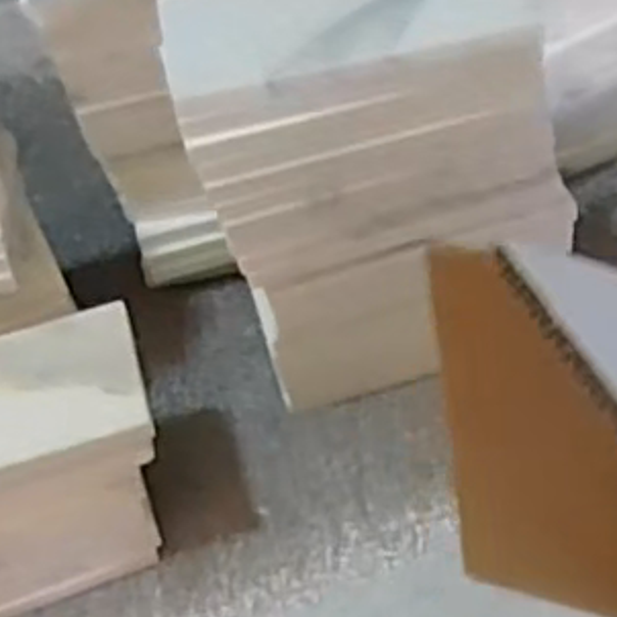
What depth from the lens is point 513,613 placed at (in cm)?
50.3

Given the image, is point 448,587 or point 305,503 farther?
point 305,503

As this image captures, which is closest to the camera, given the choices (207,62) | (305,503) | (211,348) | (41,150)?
(207,62)

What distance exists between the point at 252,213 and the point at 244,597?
17.5 centimetres

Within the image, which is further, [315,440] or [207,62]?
[315,440]

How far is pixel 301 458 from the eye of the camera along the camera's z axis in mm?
602

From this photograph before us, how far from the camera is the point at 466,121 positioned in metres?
0.520

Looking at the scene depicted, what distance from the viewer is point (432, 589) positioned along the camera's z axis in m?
0.528

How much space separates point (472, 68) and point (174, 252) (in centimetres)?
24.0

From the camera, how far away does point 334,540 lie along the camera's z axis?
0.565 metres

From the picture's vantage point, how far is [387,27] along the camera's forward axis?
1.637 feet

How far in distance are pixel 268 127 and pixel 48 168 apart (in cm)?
33.9

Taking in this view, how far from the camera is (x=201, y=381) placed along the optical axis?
65.2 cm

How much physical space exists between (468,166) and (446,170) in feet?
0.034

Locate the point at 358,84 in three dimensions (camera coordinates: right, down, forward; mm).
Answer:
(21, -89, 487)

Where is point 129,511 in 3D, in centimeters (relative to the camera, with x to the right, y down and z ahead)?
(-7.9, 9.1, 54.6)

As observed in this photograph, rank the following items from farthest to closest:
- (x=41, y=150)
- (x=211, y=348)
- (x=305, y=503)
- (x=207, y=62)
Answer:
(x=41, y=150)
(x=211, y=348)
(x=305, y=503)
(x=207, y=62)

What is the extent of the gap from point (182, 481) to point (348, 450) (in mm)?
83

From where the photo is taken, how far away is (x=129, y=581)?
0.571 m

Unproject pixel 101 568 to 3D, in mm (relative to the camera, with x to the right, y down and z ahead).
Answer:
(-94, 120, 562)

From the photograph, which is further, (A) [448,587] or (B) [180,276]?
(B) [180,276]

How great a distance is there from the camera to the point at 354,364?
0.624 meters

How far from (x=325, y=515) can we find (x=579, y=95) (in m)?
0.274
